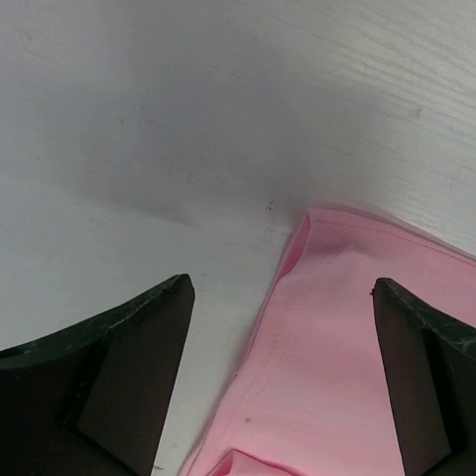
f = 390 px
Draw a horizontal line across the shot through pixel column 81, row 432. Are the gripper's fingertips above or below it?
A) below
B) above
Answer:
B
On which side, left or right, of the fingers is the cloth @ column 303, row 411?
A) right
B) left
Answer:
A
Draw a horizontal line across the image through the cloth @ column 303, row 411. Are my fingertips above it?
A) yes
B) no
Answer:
A
